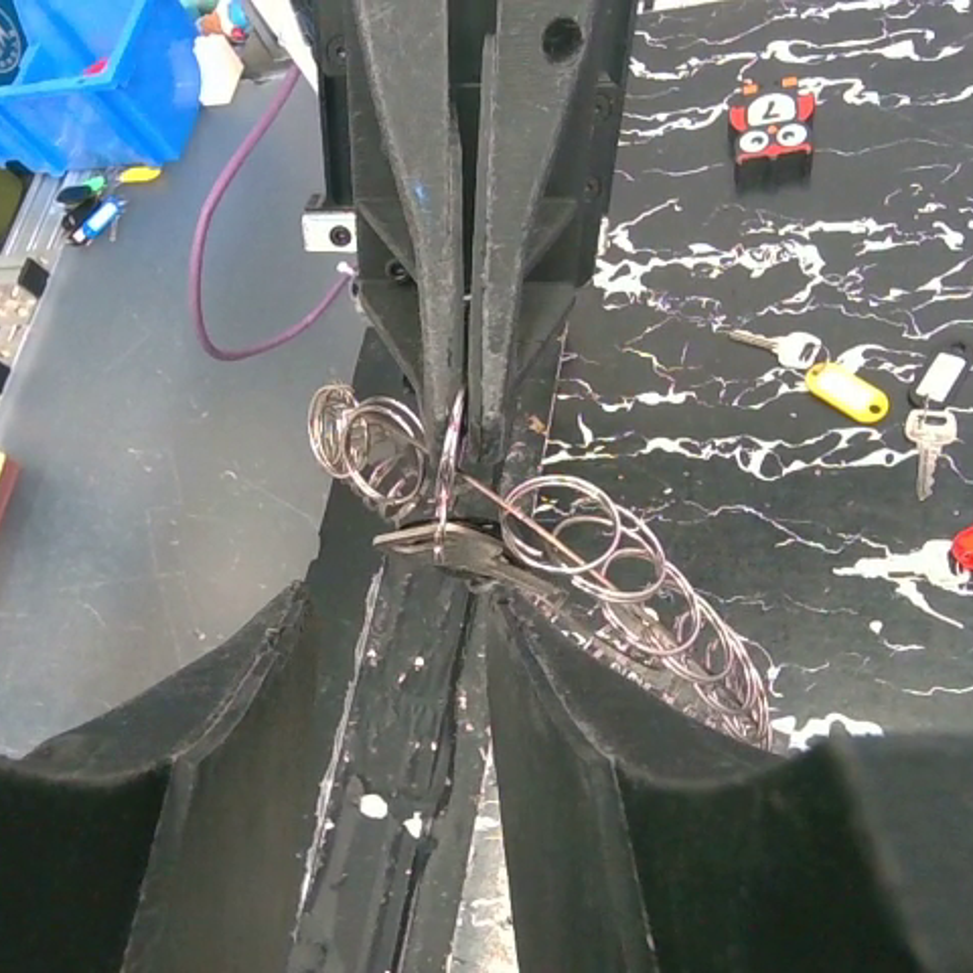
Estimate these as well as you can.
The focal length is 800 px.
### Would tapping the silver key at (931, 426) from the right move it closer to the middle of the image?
yes

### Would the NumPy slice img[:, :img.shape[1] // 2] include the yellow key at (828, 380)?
no

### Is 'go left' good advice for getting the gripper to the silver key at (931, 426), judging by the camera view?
no

